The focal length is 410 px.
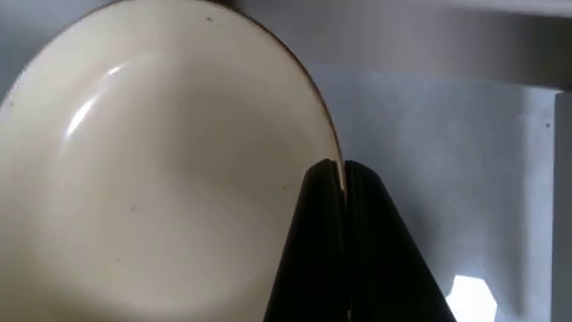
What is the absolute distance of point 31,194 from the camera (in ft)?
0.519

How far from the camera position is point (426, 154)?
2.013ft

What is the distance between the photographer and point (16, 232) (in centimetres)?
15.4

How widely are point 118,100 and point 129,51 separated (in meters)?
0.019

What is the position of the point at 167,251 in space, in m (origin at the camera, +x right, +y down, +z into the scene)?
(-0.045, 0.035, 0.159)

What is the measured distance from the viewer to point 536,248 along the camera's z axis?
1.950 ft

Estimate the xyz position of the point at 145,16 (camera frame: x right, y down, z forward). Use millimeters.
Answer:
(-49, -51, 151)

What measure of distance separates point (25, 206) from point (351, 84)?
53.0 centimetres

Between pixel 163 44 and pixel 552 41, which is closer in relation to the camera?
pixel 163 44

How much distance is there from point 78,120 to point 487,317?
0.680m

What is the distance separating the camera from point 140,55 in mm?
158

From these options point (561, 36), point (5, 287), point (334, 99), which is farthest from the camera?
point (334, 99)

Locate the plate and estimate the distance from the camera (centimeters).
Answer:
[149,199], 16.2 centimeters

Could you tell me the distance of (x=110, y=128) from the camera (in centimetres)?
16.3

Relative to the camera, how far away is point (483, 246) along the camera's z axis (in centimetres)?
61.3

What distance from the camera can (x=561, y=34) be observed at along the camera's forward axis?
1.531 feet

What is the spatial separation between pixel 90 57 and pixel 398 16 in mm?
433

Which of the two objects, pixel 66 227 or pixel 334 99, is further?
pixel 334 99
